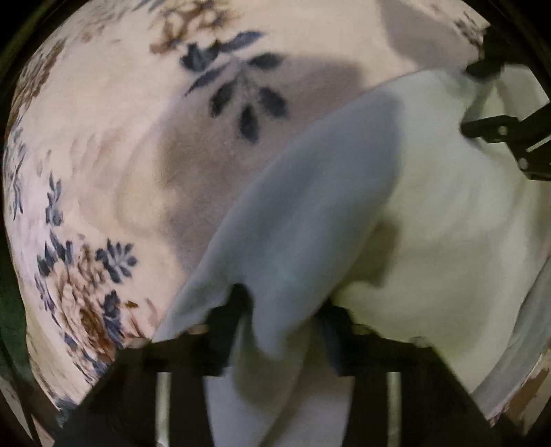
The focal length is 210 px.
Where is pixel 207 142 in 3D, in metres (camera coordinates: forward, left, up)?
(0.098, 0.036, 0.047)

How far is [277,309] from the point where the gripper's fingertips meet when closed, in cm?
3.8

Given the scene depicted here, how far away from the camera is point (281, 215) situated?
92mm

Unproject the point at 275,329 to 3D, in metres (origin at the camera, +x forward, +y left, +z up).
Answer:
(0.093, 0.000, -0.046)

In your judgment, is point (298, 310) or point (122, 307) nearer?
point (298, 310)

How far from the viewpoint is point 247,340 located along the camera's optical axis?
0.099 m

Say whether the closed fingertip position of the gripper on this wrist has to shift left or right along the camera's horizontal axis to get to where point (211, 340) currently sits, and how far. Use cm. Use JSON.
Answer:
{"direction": "left", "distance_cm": 2.4}

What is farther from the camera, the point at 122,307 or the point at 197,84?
the point at 122,307

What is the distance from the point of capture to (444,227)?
9.3cm

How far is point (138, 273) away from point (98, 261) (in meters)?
0.043

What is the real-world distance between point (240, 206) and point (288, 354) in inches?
3.15

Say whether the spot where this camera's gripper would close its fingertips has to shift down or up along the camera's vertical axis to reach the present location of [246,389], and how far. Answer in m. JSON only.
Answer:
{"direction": "down", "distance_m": 0.057}

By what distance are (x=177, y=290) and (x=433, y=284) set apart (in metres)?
0.156

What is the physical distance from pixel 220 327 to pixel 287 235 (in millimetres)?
48

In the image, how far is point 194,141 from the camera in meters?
0.098

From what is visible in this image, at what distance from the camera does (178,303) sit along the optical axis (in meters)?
0.110

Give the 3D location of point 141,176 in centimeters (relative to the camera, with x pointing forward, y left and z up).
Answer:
(10.2, 8.0, 3.4)

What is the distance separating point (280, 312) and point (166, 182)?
9.0 centimetres

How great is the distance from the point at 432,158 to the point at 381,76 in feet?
0.189

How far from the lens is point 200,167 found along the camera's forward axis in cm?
10.0

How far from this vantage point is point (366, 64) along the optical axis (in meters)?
0.087

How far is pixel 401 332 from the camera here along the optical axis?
10.7 centimetres

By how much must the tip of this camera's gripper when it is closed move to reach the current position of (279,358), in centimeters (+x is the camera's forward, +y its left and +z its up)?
(-3.3, -0.2, -3.2)

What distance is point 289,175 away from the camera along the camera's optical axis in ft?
0.291

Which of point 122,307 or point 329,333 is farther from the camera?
point 122,307
